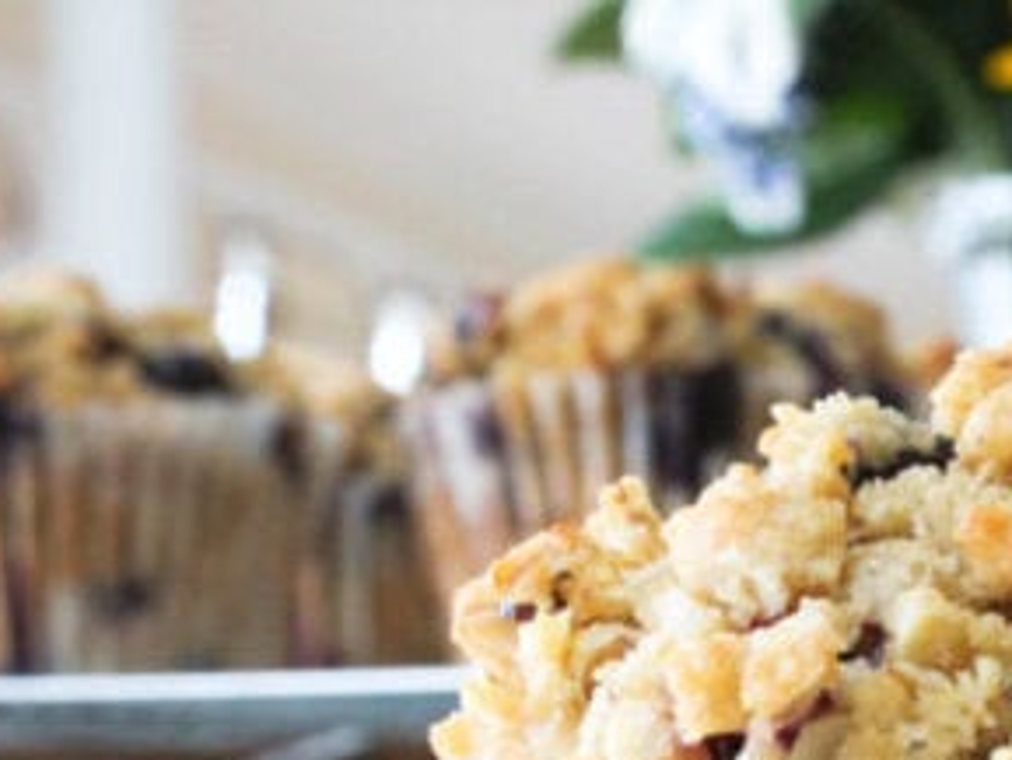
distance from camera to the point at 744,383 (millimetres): 553
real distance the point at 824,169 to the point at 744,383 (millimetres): 107
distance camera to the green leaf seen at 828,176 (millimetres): 651
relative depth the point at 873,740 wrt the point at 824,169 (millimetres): -420
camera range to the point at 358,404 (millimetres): 625
